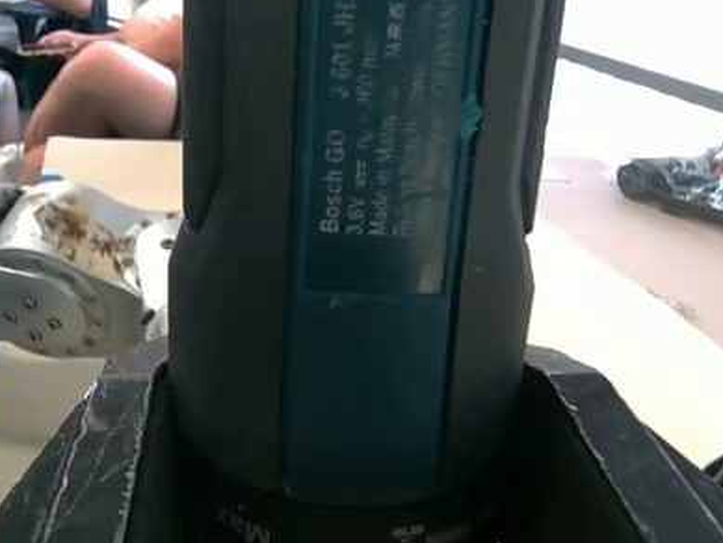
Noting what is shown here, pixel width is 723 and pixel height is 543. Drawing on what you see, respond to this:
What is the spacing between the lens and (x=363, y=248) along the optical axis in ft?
0.20

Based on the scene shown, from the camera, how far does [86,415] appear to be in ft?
0.23

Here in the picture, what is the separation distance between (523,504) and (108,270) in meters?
0.20

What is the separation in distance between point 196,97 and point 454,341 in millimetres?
31

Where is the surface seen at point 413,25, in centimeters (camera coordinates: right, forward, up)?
(0.4, 5.9, 2.0)

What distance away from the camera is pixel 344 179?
6.1cm

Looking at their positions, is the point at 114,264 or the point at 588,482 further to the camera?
the point at 114,264

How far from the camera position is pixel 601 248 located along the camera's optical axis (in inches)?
21.95

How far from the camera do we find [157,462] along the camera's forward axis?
0.222ft

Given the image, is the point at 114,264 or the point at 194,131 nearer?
the point at 194,131

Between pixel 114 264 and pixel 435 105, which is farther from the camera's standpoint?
pixel 114 264

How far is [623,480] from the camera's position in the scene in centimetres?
6.3

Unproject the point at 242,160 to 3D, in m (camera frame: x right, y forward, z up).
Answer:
(-0.010, 0.062, 0.009)

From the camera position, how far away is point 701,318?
0.47 meters

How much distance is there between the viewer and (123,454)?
0.06 meters

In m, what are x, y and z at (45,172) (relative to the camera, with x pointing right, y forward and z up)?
(-0.257, 0.575, 0.081)

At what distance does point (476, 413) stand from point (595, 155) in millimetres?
796

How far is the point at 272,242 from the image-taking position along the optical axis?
63mm

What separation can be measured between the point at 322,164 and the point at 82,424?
34mm

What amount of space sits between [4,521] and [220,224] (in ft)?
0.10
